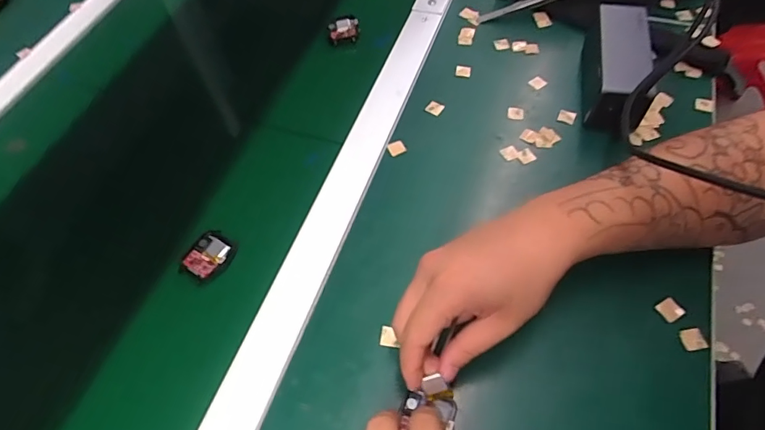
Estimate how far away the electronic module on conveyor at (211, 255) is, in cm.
41.9
